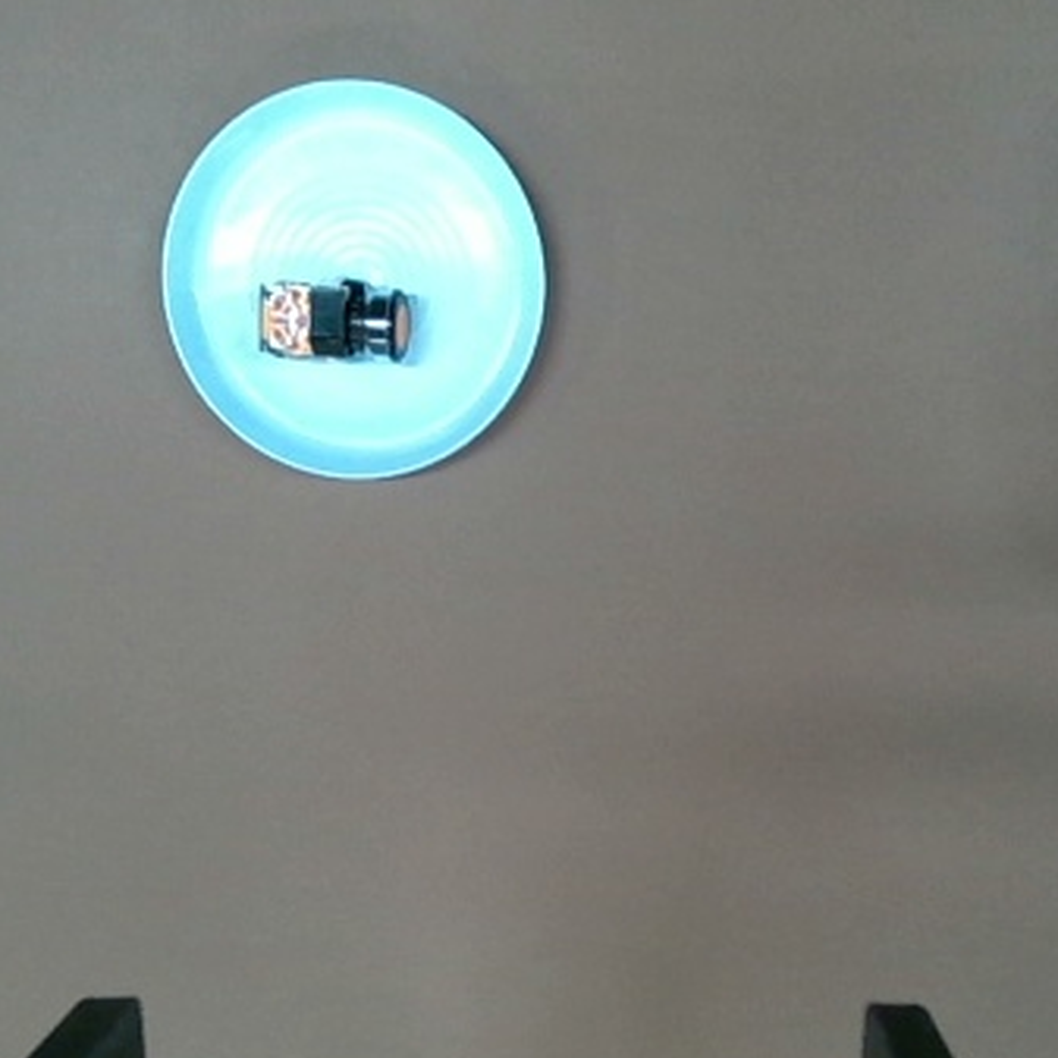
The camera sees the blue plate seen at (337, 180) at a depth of 58 centimeters.
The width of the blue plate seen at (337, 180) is 18 centimeters.
